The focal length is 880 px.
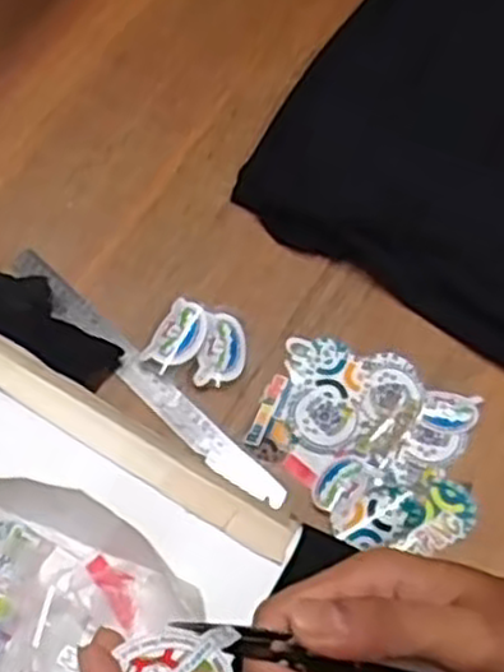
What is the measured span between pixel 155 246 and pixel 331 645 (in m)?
0.554

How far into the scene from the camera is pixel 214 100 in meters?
0.884

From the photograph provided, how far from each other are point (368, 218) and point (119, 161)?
0.246 meters

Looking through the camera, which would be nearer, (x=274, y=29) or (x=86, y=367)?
(x=86, y=367)

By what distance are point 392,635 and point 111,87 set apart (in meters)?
0.694

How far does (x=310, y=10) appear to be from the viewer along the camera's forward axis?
94.1cm

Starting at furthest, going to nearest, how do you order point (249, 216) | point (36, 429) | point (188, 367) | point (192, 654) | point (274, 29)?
point (274, 29) > point (249, 216) > point (188, 367) > point (36, 429) > point (192, 654)

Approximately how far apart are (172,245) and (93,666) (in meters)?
0.577

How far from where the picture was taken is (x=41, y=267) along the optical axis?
0.782m

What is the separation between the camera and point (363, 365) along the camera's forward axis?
774mm

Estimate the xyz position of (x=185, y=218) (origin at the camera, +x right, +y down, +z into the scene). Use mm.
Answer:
(-63, -110, 824)

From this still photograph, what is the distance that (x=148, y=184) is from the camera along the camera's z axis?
838mm

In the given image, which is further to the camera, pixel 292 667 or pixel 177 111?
pixel 177 111

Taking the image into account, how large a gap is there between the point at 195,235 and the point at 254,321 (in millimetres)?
101

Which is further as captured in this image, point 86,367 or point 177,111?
point 177,111

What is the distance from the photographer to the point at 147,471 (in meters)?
0.560

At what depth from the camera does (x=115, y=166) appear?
33.09 inches

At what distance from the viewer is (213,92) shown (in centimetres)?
88.6

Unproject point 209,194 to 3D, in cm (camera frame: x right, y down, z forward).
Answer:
(-4.1, -13.6, 84.2)

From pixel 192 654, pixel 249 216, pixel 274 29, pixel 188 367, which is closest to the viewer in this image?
pixel 192 654

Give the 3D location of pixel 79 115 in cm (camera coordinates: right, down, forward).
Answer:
(-17.1, -21.8, 85.6)

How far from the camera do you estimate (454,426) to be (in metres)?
0.759

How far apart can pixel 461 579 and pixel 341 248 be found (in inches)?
19.73
